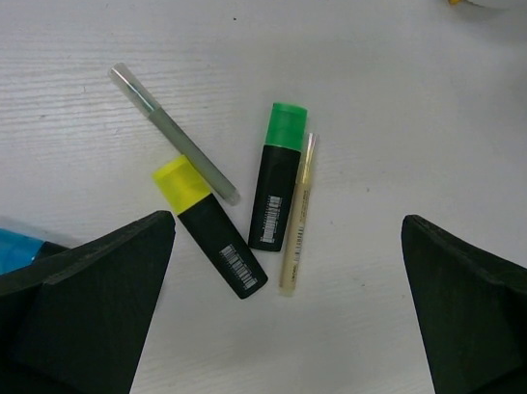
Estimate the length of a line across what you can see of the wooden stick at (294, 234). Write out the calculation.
Actual size ~ 12.0 cm
Edge pixels: (285, 295), (310, 133)
Apparent size = sqrt((310 - 285)**2 + (295 - 133)**2) = 164 px
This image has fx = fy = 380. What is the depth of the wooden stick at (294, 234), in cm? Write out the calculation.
Depth = focal length * actual size / apparent size = 380 * 12.0 / 164 = 27.8 cm
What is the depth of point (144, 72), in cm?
25.8
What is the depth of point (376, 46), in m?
0.306
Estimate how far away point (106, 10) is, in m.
0.254
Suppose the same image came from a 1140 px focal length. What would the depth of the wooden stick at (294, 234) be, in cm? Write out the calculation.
Depth = focal length * actual size / apparent size = 1140 * 12.0 / 164 = 83.4 cm
